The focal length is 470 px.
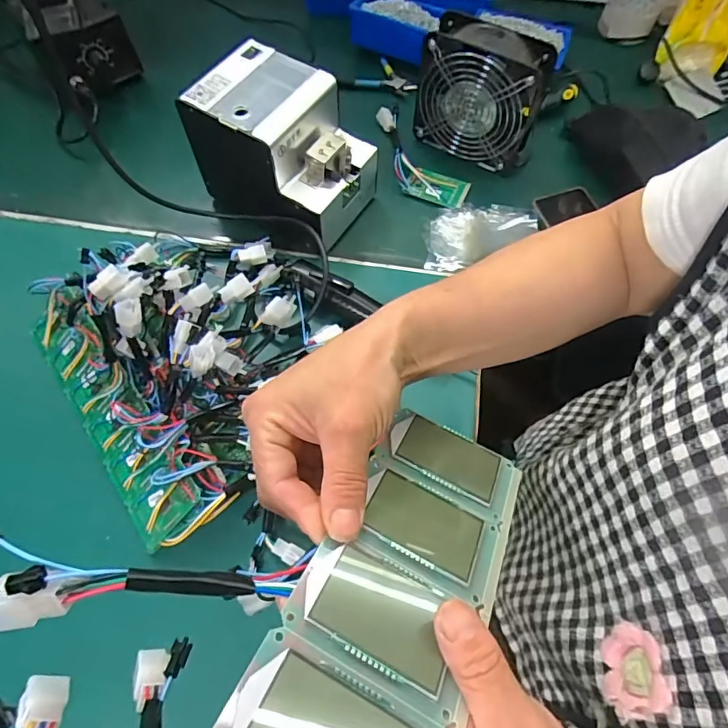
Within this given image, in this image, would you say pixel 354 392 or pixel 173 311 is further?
pixel 173 311

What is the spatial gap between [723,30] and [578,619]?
87.7cm

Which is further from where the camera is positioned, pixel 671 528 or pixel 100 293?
pixel 100 293

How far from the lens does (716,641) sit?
0.585 feet

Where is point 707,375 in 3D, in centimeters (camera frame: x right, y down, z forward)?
(14.4, 0.5, 19.8)

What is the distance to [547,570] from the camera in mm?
308

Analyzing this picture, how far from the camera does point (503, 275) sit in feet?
0.922

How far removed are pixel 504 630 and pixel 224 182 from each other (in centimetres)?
54.3

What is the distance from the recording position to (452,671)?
183mm

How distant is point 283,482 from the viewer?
0.219 meters

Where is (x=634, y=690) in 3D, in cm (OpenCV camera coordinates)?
(11.6, 14.0, 20.3)

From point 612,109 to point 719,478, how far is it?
1.935 feet

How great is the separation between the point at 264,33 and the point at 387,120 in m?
0.311

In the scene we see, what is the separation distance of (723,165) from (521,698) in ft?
0.836

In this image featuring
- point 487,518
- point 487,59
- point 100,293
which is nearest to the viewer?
point 487,518

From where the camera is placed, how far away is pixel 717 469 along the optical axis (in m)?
0.184

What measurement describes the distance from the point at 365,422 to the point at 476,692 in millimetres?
112

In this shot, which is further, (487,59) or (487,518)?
(487,59)

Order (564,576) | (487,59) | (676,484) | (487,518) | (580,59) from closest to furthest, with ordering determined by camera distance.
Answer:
1. (676,484)
2. (487,518)
3. (564,576)
4. (487,59)
5. (580,59)

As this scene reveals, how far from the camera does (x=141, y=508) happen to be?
43.8cm

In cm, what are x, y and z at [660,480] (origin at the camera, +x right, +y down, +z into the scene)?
(12.8, 5.0, 20.5)

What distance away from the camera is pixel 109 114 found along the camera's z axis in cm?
68.5

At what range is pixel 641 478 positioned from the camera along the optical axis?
216 millimetres
